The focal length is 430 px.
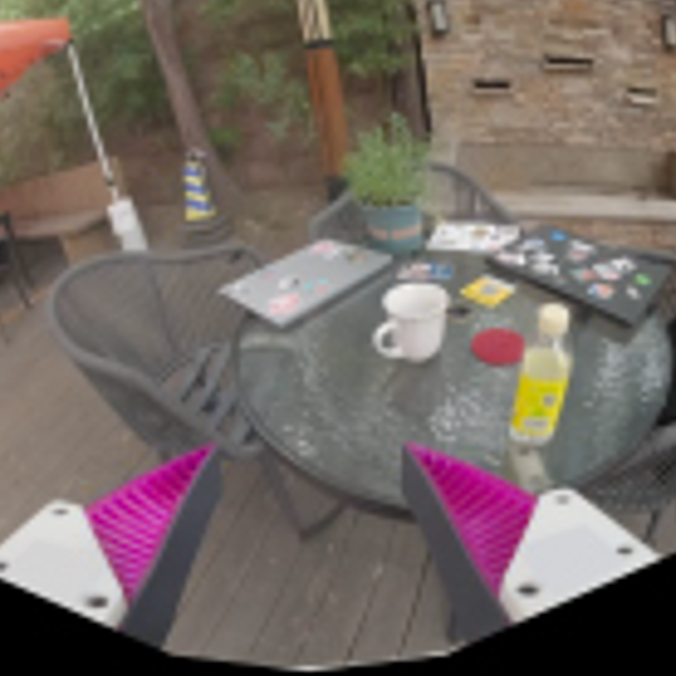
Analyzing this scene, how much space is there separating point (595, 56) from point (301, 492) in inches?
156.22

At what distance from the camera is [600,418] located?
1.584ft

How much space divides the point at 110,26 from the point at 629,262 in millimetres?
4322

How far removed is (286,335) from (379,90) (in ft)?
10.730

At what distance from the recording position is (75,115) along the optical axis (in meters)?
3.430

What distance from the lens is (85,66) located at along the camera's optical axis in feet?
9.845

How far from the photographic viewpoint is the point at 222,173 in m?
3.621

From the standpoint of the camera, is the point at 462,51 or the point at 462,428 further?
the point at 462,51

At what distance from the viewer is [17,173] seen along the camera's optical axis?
3.970 meters

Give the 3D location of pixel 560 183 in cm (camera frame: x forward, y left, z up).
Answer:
(337.2, -208.6, 134.3)

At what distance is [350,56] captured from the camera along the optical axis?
9.379ft

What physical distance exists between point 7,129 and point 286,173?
376.0 cm

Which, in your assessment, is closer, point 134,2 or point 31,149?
point 134,2

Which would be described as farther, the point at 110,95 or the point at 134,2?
the point at 110,95

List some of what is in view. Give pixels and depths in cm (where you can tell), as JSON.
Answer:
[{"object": "grey chair", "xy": [144, 345], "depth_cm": 118.6}, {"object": "round glass tabletop", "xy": [374, 399]}, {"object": "potted plant", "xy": [389, 183], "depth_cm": 89.7}, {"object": "white mug", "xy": [413, 320], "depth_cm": 59.6}, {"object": "yellow bottle", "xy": [546, 374], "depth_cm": 43.6}]

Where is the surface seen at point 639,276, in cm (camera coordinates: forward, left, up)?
(68.7, -60.3, 9.7)

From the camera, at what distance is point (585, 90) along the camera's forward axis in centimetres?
282.7

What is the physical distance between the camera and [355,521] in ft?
4.067
